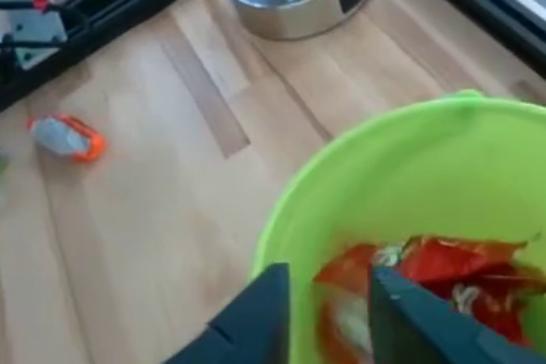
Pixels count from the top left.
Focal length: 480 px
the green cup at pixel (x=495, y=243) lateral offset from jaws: 82 millimeters right.
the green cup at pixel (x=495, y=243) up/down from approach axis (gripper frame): 35 millimeters down.
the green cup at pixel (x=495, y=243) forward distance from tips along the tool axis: 104 millimeters.
